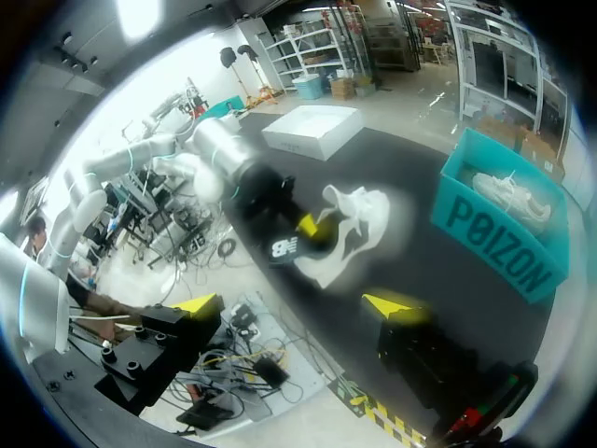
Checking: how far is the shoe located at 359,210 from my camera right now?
42.1 centimeters
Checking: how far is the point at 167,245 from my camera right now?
183.5 centimeters
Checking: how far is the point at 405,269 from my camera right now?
38.1 centimeters
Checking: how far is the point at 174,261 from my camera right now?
189.4 centimeters
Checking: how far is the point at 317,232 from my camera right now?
38.9 centimeters
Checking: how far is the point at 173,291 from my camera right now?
163.4 centimeters
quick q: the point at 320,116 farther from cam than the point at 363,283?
Yes
